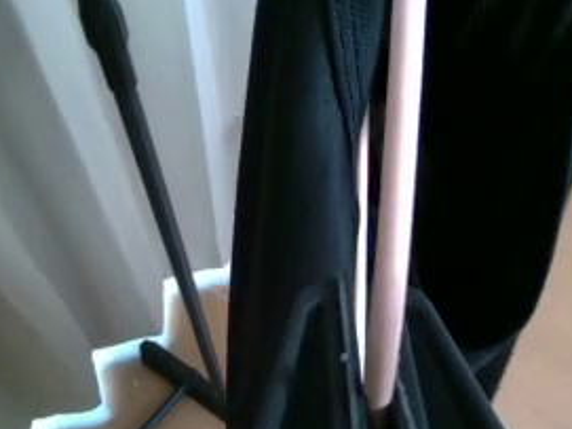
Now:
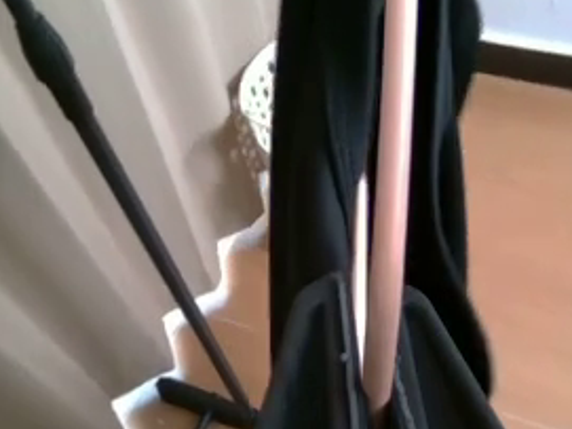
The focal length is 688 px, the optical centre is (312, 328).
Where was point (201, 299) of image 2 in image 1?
[203, 272]
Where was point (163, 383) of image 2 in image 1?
[147, 346]
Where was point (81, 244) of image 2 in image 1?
[98, 197]
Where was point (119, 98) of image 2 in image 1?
[171, 61]
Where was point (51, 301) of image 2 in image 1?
[55, 245]
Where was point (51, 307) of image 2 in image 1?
[54, 251]
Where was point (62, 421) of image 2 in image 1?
[38, 363]
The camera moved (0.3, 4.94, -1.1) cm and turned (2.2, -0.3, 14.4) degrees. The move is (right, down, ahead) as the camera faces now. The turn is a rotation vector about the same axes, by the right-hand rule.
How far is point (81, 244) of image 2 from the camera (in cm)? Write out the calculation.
Same point in image 1: (98, 197)
Lens distortion: small
With the camera's turn undone = (98, 197) rotated by (-2.2, 0.3, -14.4) degrees = (81, 280)
Parallax in y = 280 - 244 = 36 px
Pixels from centre = 280 - 328 = -48 px
Depth = (focal length · move down - pixels from centre · move ahead) / parallax = (688 · 4.94 - (-48) · (-1.1)) / 36 = (3398.72 - 52.8) / 36 = 3345.92 / 36 = 92.9 cm
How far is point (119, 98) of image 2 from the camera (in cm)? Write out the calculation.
Same point in image 1: (171, 61)
Lens distortion: small
With the camera's turn undone = (171, 61) rotated by (-2.2, 0.3, -14.4) degrees = (119, 133)
Parallax in y = 133 - 98 = 35 px
Pixels from centre = 133 - 328 = -195 px
Depth = (focal length · move down - pixels from centre · move ahead) / parallax = (688 · 4.94 - (-195) · (-1.1)) / 35 = (3398.72 - 214.5) / 35 = 3184.22 / 35 = 91.0 cm
